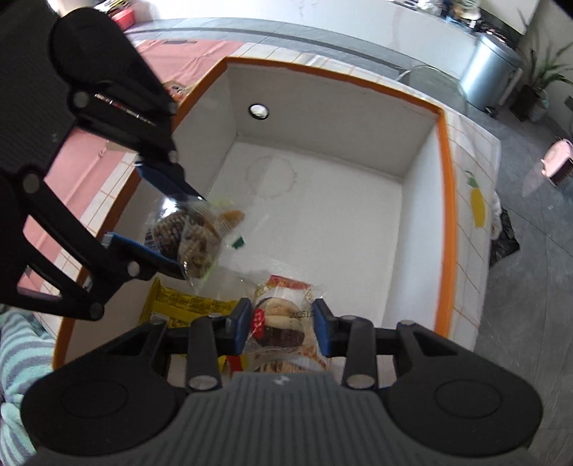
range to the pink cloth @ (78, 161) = 30.9 cm.
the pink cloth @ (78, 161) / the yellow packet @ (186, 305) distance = 30.0 cm.
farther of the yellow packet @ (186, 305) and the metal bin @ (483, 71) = The metal bin.
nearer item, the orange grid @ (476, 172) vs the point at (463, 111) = The orange grid @ (476, 172).
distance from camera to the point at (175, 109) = 13.1 cm.
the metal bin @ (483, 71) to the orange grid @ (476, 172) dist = 112.7 cm.
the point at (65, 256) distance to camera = 25.2 cm.
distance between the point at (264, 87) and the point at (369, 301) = 23.1 cm.
